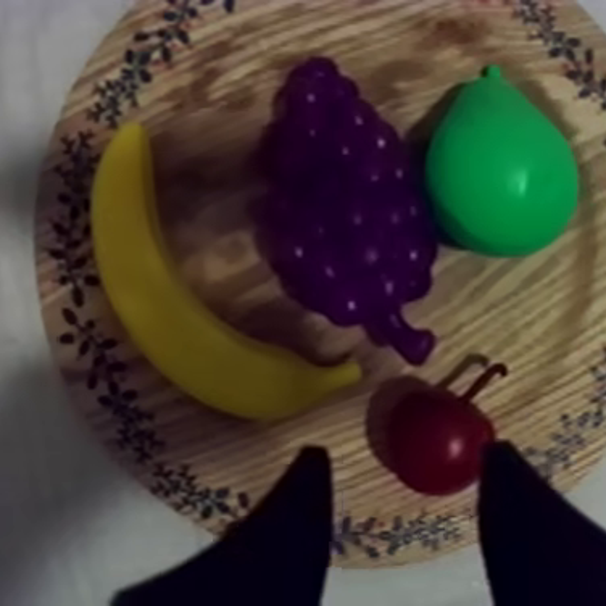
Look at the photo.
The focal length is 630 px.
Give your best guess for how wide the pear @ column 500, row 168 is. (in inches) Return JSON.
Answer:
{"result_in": 2.8}
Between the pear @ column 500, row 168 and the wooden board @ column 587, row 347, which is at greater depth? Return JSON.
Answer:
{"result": "wooden board"}
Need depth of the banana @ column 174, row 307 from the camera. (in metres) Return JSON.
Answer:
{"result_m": 0.251}
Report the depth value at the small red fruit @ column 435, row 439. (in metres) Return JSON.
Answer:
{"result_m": 0.271}
